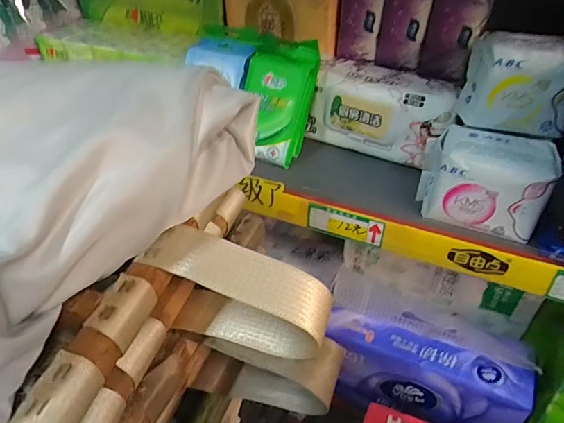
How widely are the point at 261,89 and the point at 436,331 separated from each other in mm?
383

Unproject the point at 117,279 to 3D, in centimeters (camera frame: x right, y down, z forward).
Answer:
(-11.8, 4.9, 31.6)

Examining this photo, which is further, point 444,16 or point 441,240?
point 444,16

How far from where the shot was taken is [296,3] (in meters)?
0.571

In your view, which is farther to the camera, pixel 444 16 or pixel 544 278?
pixel 444 16

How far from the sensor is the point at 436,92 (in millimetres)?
504

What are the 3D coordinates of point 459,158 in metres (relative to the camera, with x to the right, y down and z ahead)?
(0.172, -0.051, 0.426)

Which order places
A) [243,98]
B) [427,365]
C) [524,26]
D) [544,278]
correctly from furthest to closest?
[427,365]
[524,26]
[544,278]
[243,98]

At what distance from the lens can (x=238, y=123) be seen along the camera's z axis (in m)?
0.364

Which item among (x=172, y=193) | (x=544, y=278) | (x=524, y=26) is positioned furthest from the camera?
(x=524, y=26)

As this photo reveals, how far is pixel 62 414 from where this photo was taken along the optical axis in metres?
0.254

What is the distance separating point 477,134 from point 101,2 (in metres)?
0.600

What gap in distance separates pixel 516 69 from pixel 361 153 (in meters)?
0.214

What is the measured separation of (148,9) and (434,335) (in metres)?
0.627

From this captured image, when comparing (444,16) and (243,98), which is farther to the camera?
(444,16)

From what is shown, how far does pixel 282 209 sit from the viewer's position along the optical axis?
1.714 feet

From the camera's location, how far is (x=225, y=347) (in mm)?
363

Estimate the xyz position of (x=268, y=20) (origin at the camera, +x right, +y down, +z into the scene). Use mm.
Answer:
(-19, -261, 600)

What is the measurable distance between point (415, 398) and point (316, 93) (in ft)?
1.413

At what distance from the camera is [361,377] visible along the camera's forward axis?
2.084 ft

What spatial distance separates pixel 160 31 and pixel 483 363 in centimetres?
65.5

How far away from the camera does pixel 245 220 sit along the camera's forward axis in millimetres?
486

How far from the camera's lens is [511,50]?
0.410 m
